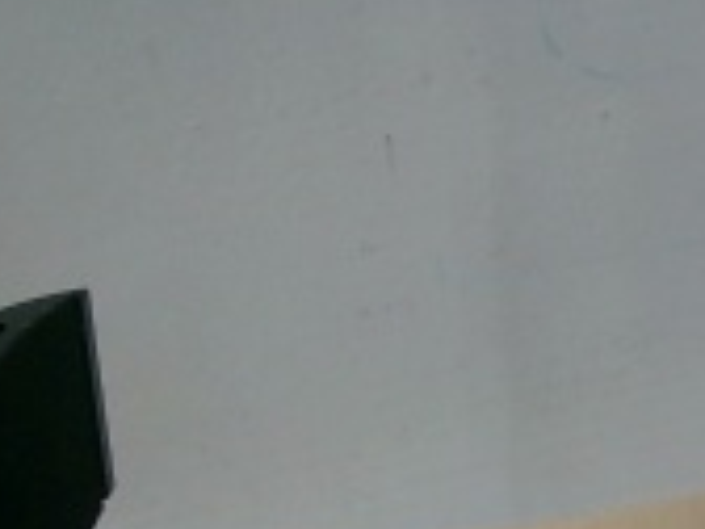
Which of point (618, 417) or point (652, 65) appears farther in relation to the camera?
point (618, 417)

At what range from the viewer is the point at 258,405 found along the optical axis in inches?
15.28

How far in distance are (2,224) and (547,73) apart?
0.711 feet

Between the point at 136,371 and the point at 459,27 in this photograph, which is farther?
the point at 136,371

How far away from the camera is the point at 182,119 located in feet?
1.14

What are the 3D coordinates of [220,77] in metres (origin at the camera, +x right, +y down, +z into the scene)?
(-0.048, -0.069, 0.342)

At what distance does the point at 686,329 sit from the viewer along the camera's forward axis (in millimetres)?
383

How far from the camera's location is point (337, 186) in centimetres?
35.7

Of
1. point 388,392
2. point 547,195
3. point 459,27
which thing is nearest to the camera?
point 459,27

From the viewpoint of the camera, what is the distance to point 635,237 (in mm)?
368

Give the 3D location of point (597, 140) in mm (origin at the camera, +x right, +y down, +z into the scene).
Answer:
(97, -49, 354)

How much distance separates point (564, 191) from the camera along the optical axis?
1.184ft

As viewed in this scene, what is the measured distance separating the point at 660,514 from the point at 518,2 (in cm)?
26.5

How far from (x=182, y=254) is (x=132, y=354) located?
1.93 inches

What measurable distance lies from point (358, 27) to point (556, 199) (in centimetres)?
10.3

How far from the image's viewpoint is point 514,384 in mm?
389

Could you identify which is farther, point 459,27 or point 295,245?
point 295,245

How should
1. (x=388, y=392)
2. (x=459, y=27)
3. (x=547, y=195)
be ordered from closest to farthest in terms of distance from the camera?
(x=459, y=27) → (x=547, y=195) → (x=388, y=392)

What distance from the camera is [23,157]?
0.35m

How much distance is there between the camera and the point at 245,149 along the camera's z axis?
0.35 meters

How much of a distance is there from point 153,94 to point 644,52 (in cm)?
18.6

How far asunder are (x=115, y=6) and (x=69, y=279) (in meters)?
0.11

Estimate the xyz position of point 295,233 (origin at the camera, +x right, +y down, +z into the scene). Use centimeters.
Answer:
(-2.1, -1.2, 36.3)
